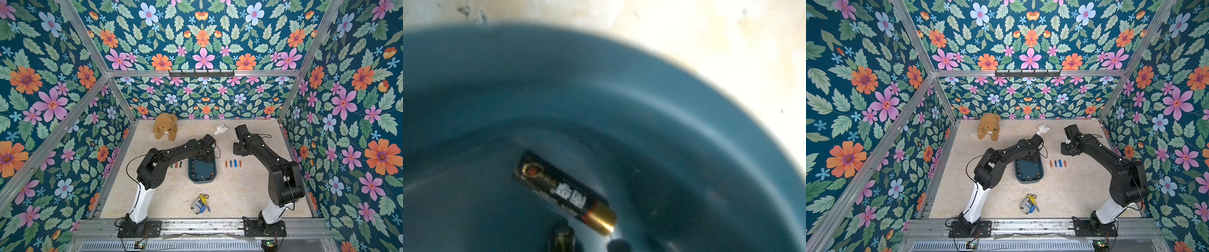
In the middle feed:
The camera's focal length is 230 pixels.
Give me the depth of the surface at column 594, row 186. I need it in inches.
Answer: 3.4 in
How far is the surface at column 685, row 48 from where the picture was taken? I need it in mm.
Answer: 98 mm
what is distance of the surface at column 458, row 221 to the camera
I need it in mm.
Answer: 74 mm
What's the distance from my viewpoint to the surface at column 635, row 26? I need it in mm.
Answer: 92 mm
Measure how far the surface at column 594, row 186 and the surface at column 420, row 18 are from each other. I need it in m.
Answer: 0.085 m
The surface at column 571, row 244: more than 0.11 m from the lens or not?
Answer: No
